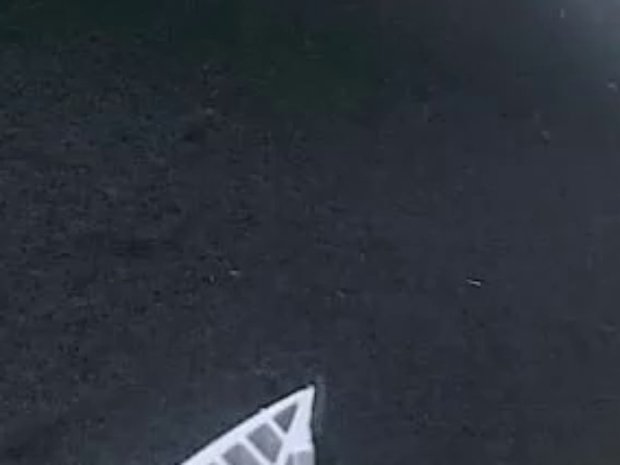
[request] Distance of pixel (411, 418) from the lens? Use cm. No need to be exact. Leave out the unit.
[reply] 23
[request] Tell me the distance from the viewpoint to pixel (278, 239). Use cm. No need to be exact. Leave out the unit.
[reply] 26
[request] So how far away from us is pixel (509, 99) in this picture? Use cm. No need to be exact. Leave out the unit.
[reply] 34
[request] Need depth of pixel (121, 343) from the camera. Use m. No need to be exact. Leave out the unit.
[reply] 0.22
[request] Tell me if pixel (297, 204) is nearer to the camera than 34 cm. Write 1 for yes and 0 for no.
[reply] 1
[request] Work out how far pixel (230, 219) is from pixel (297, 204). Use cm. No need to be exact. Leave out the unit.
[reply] 2
